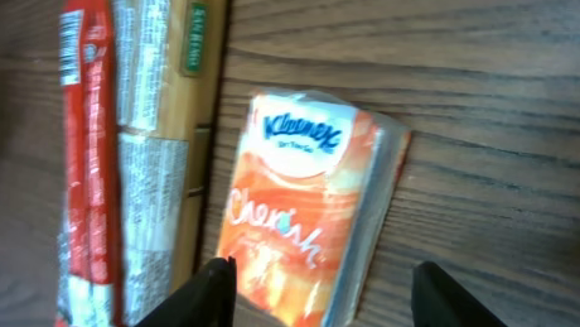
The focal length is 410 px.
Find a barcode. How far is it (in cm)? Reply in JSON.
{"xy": [71, 18], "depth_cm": 17.6}
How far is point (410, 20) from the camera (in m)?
0.139
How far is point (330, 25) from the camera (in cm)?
15.6
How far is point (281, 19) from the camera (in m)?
0.169
